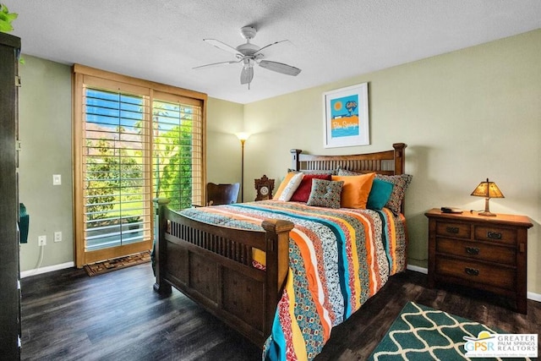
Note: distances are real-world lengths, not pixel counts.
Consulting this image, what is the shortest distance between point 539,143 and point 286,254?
2.61m

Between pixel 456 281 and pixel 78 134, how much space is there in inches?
172

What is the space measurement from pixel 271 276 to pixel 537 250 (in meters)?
2.61

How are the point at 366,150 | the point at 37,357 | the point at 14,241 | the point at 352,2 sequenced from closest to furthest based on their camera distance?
the point at 14,241 → the point at 37,357 → the point at 352,2 → the point at 366,150

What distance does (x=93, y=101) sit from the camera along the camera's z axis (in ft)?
11.0

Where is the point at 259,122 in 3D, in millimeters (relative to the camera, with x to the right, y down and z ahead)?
(-207, -1057, 4902)

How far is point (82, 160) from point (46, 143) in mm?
380

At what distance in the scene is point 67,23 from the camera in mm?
2322

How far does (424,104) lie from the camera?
3.07m

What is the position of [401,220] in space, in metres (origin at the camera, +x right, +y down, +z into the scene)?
(1.45, 0.44, 2.98)

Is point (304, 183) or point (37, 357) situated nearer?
point (37, 357)

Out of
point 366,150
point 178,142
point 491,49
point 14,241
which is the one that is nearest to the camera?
point 14,241

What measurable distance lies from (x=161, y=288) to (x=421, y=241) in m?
2.84

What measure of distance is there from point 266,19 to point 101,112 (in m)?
2.43

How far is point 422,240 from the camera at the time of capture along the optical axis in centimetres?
312

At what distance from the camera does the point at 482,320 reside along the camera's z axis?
6.94 ft

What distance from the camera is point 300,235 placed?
5.69 feet

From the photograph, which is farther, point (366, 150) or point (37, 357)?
point (366, 150)

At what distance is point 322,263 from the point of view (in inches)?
69.0

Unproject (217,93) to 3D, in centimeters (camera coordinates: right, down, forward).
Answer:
(-87, -143, 444)

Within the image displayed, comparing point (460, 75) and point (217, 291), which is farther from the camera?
point (460, 75)

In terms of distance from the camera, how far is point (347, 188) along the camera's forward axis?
2916 mm

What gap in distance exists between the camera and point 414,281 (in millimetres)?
2879
